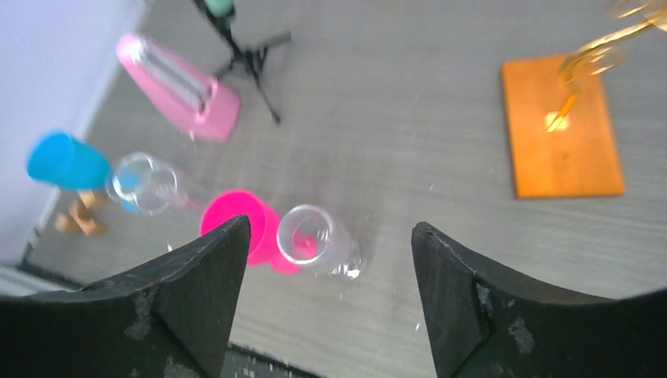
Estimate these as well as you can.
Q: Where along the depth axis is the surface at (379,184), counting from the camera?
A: 0.521 meters
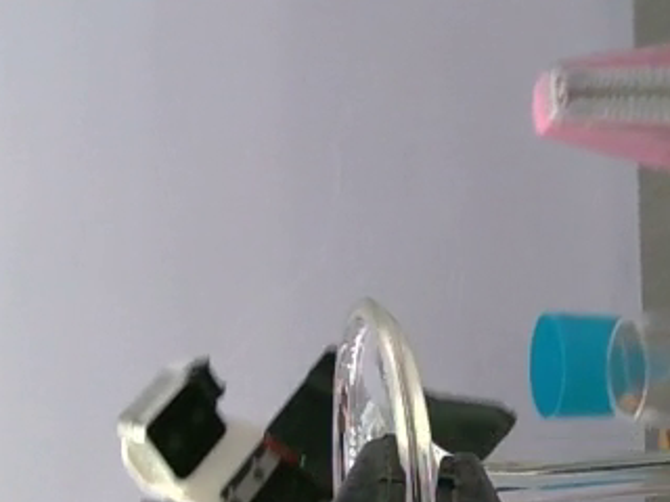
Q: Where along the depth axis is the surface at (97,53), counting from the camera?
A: 0.953 meters
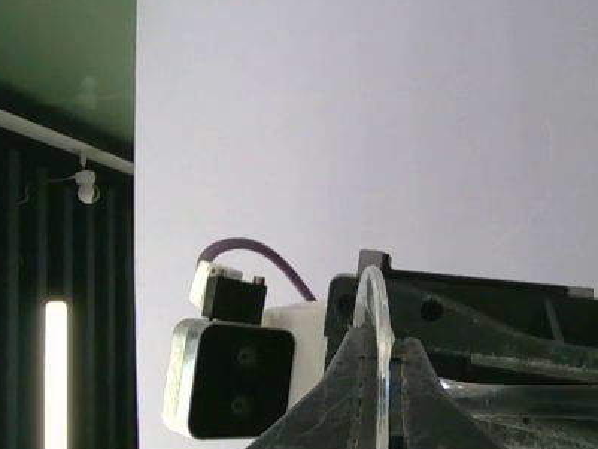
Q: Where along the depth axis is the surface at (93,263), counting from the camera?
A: 2.489 meters
